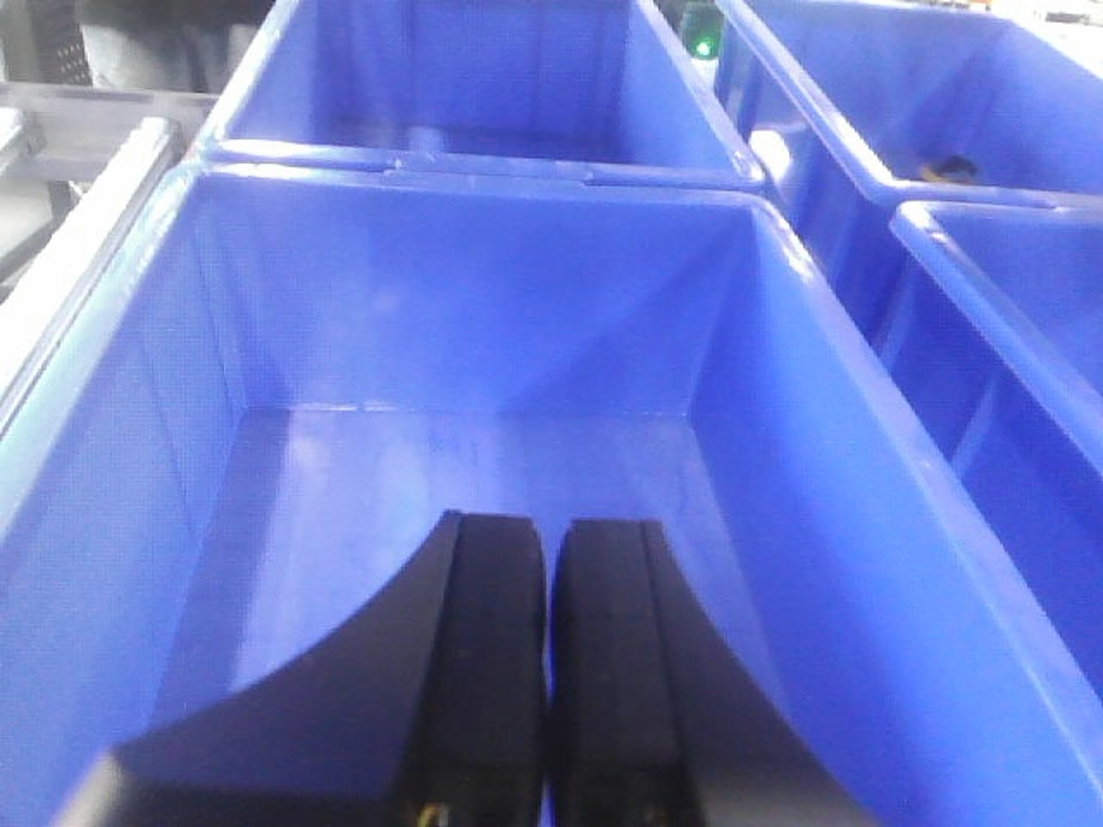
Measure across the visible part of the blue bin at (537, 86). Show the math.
Physical span ≈ 34.0 cm
Edge pixels: (239, 71), (714, 96)
Span in the image = √((714 − 239)² + (96 − 71)²) = 476 px
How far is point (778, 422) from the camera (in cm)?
45.4
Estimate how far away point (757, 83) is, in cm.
77.3
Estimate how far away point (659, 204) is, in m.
0.498
